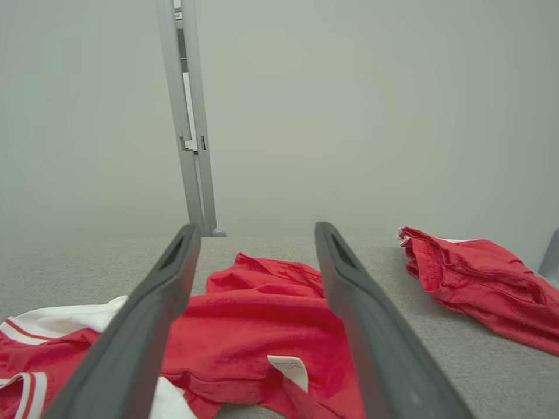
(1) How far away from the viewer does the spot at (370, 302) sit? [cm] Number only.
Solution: 7.6
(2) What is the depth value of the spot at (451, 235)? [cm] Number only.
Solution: 82.5
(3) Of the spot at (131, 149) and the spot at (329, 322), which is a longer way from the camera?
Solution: spot at (131, 149)
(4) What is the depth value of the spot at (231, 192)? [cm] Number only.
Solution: 76.6
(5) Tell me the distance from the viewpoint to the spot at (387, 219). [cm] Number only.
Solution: 80.4
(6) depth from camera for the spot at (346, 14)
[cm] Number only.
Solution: 61.6
